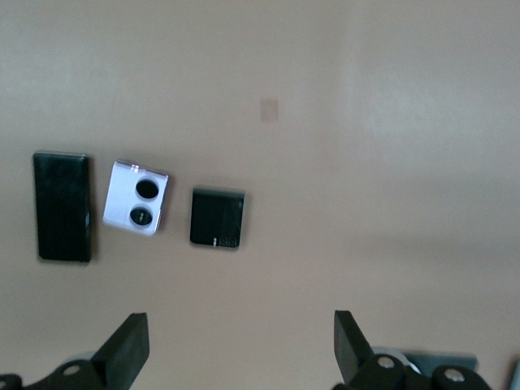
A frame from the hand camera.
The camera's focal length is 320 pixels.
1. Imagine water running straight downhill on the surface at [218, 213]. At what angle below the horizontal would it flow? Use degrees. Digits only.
1
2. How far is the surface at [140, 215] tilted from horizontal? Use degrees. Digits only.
2
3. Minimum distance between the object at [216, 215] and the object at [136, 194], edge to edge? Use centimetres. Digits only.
3.5
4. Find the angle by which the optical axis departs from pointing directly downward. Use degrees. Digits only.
12
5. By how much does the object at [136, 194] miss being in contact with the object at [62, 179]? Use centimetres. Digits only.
2.2
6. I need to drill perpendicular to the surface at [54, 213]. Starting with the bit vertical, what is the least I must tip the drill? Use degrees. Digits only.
1
